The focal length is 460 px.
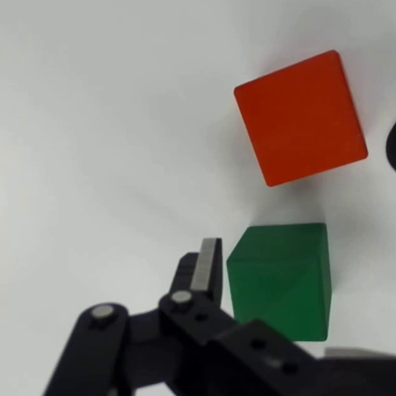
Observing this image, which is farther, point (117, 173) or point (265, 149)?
point (117, 173)

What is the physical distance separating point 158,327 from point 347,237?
18.8 cm

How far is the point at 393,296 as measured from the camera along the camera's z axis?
0.273 m

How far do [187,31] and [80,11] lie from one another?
69 millimetres

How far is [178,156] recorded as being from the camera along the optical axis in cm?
29.7

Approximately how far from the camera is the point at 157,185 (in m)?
0.308

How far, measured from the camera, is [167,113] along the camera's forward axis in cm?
29.0

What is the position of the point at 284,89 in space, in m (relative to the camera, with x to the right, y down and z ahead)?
(0.040, -0.050, 0.211)

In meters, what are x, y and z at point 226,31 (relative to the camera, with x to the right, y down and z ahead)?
(0.016, -0.094, 0.264)

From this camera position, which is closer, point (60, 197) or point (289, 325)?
point (289, 325)

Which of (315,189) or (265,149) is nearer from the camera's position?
(265,149)

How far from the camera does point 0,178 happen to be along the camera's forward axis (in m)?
0.348

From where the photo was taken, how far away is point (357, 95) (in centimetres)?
24.7

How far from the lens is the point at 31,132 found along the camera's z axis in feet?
1.077

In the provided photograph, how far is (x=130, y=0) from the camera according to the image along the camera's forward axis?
27.8cm

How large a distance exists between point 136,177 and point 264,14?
0.424ft

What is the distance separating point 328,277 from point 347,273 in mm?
16
